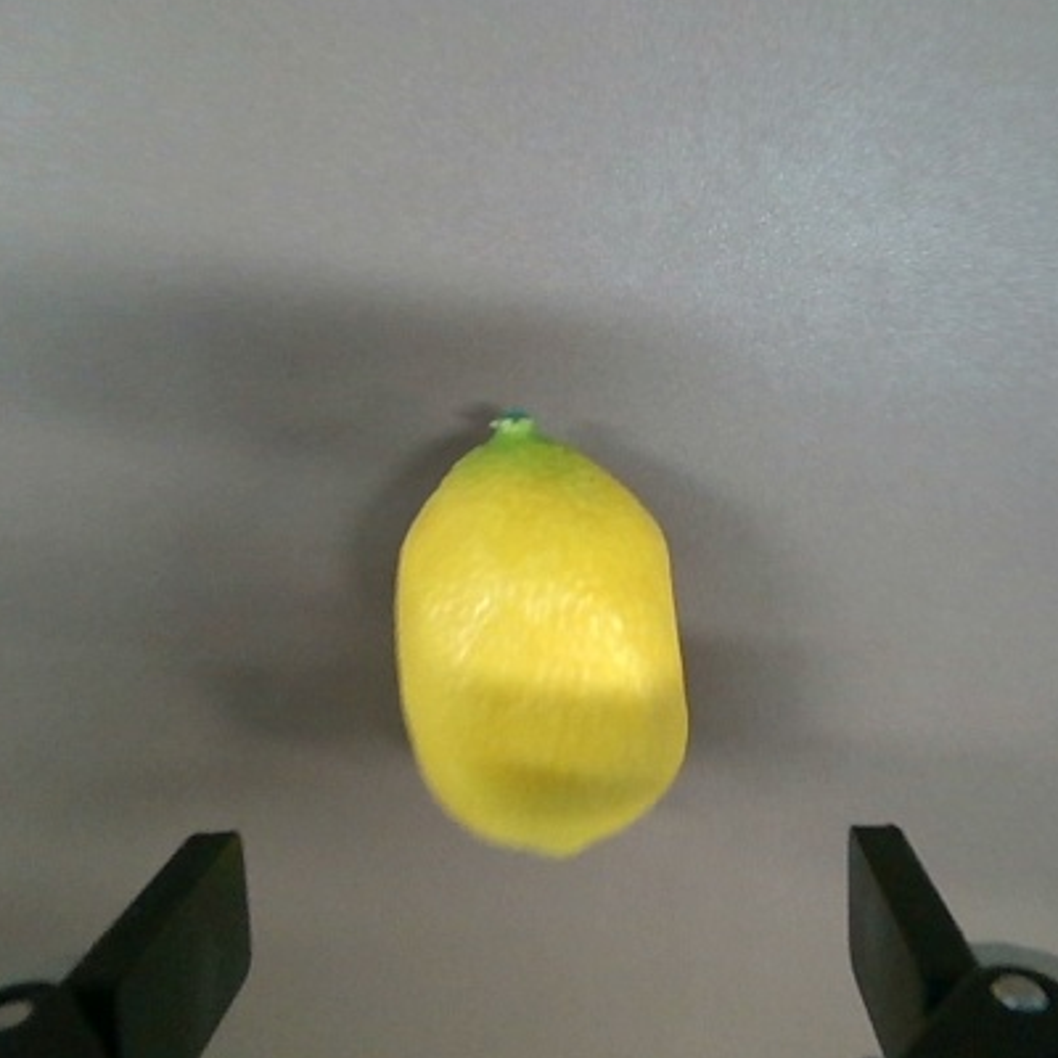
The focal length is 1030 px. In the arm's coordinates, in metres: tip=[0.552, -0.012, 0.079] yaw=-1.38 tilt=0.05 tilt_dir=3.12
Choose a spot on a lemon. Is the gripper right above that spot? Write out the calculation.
Lemon: pixel (540, 654)
Going straight down, the gripper lands at: (557, 782)
Offset right in the image ≈ -0.003 m
Offset up in the image ≈ 0.024 m
Image right, in the arm's axes = (cos(yaw), sin(yaw)) = (cos(-1.38), sin(-1.38)) = (0.190, -0.982)
Image up, in the arm's axes = (-sin(yaw), cos(yaw)) = (0.982, 0.190)
Move = offset right · image right + offset up · image up = -0.003 · (0.190, -0.982) + 0.024 · (0.982, 0.190) = (0.023, 0.008) m
Target = tip + move = (0.552, -0.012) + (0.023, 0.008) = (0.575, -0.004) m
Distance to move = √(0.023² + 0.008²) = 0.024 m
Lined up (within 0.02 m)? 0.024 ≥ 0.02, so no
